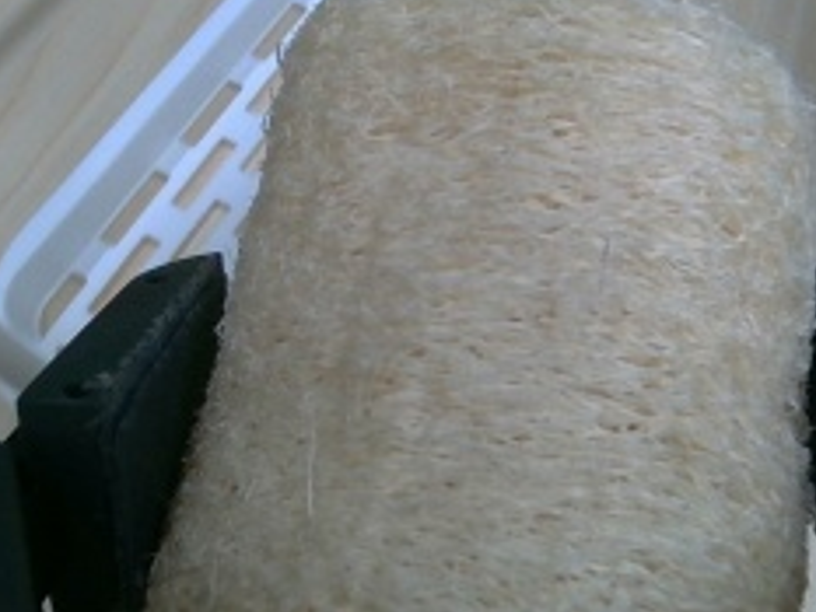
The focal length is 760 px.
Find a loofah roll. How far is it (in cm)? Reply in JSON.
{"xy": [495, 491], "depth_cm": 5.6}
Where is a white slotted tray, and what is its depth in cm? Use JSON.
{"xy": [152, 201], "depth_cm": 18.3}
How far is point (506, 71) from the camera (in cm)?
6.8
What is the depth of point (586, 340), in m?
0.061
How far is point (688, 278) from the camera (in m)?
0.064
